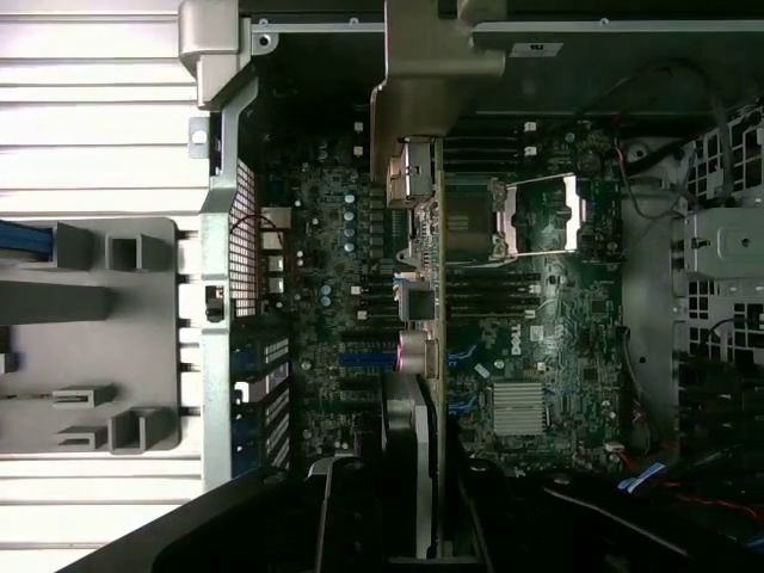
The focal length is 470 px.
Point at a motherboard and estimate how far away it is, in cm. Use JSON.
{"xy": [529, 233], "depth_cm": 40.5}
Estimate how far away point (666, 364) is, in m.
0.416
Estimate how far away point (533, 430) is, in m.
0.396
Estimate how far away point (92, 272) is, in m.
0.419
